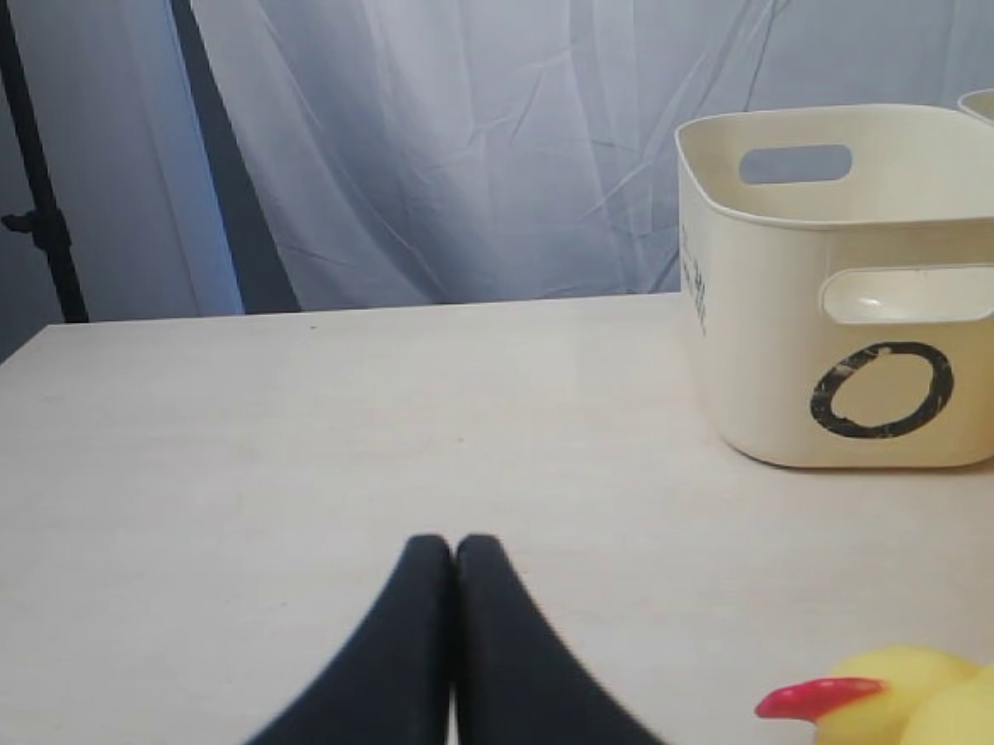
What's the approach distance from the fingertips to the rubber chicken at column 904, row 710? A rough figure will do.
It's 11 centimetres.
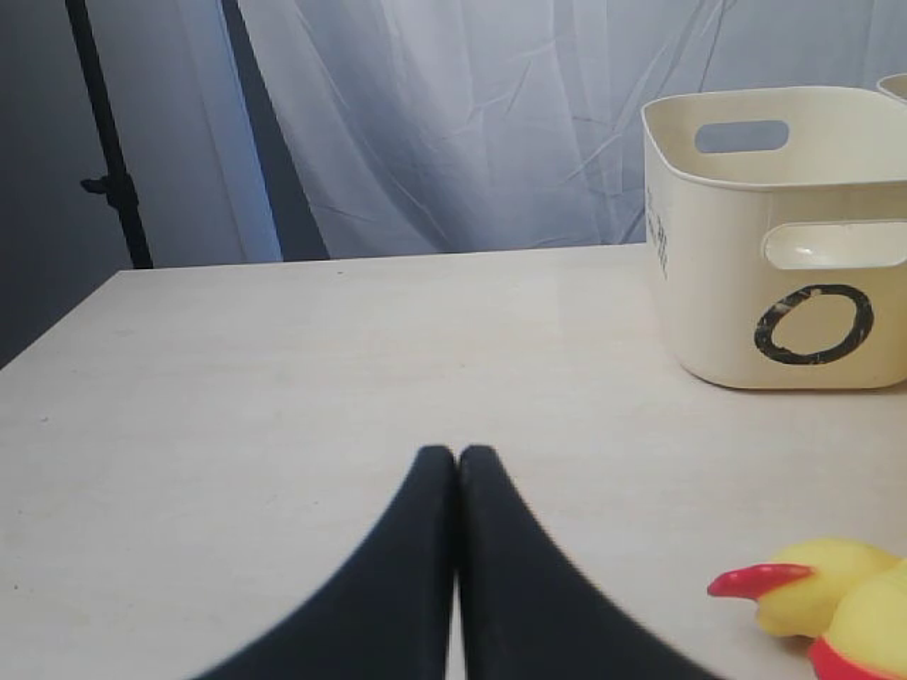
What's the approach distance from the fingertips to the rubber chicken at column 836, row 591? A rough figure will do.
It's 11 centimetres.
